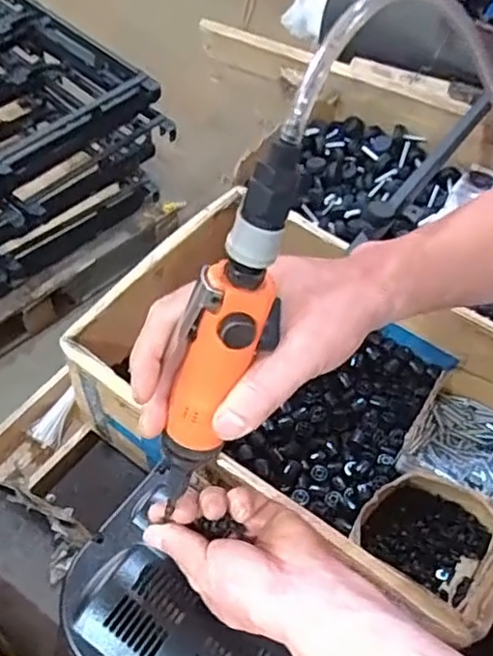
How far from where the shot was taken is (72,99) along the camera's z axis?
200.7 cm

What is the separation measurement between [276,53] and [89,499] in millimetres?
749

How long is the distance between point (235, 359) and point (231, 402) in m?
0.027

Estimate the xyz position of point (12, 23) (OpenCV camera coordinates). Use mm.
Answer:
(-690, -878, 1949)

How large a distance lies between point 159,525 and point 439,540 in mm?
397

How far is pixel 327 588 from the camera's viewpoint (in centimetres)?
38.7

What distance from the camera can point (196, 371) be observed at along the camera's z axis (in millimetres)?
342

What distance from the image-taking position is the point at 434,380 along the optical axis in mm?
821

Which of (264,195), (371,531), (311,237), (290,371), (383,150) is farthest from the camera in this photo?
(383,150)

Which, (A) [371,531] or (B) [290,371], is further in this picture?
(A) [371,531]

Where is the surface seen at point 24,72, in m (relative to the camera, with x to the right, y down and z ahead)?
(-0.668, -0.753, 1.978)

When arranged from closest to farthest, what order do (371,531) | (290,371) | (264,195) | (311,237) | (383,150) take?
1. (264,195)
2. (290,371)
3. (371,531)
4. (311,237)
5. (383,150)

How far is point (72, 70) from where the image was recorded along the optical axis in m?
1.961

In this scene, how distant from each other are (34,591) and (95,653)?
9.9cm

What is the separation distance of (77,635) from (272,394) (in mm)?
265

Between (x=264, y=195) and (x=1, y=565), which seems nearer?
(x=264, y=195)

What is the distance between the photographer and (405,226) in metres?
0.790

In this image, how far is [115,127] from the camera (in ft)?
5.862

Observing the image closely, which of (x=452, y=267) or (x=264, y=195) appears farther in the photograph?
(x=452, y=267)

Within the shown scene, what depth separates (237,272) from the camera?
0.313 metres

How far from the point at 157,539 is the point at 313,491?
1.127 ft

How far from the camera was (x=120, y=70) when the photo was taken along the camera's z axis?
70.12 inches

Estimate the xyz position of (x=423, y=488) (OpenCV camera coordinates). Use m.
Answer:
(0.208, 0.190, 0.729)
